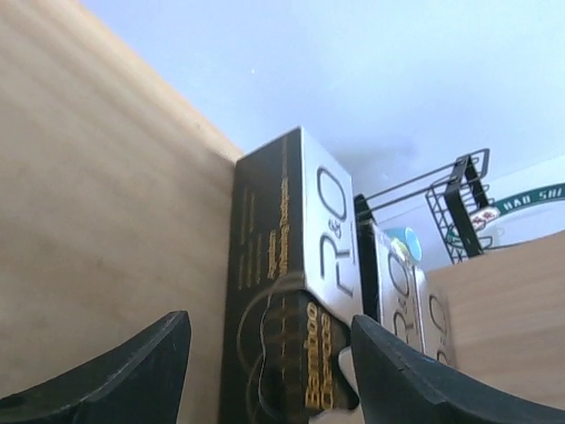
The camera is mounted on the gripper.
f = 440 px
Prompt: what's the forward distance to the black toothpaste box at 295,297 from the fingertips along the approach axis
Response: 0.016 metres

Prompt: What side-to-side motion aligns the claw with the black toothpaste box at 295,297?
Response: 0.010 metres right

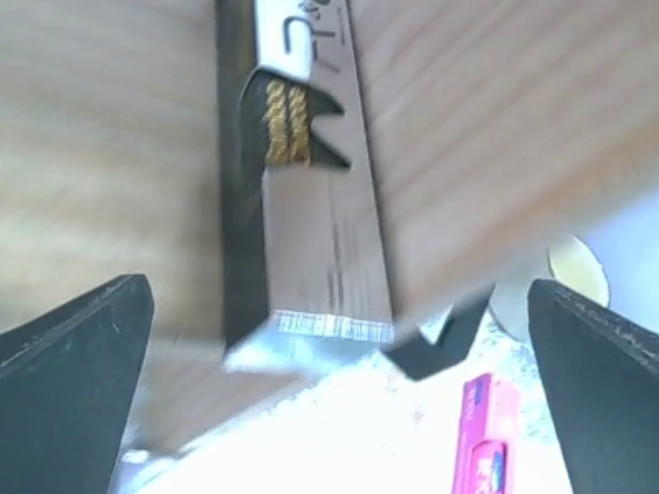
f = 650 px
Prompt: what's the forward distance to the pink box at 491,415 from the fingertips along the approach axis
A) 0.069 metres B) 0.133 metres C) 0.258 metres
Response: B

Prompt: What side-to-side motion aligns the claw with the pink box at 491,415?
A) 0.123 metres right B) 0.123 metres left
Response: A

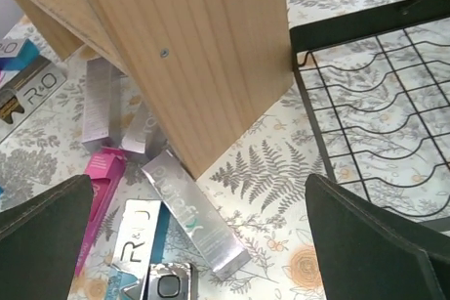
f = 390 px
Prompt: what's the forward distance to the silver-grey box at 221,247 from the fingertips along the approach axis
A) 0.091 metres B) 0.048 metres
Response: A

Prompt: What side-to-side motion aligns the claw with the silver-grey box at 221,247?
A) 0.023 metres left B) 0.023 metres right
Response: B

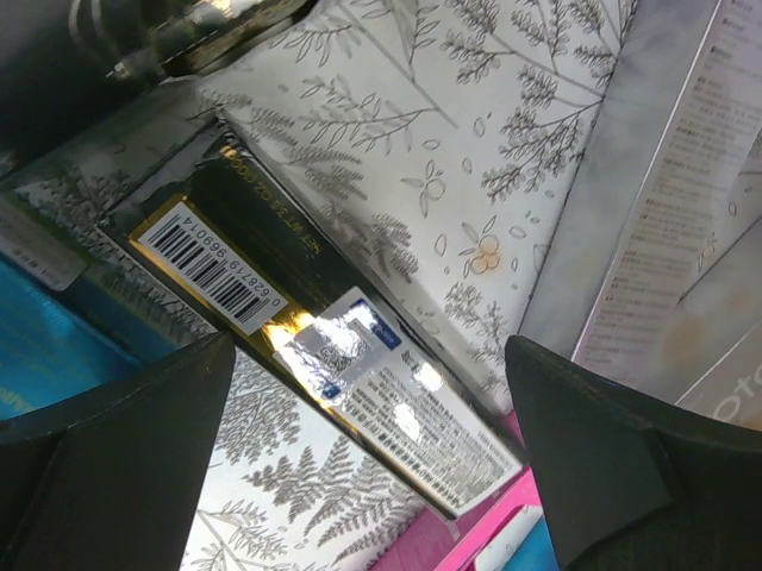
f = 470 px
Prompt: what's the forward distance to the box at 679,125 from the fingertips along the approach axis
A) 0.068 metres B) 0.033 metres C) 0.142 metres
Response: A

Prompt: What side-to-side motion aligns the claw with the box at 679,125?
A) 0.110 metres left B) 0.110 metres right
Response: B

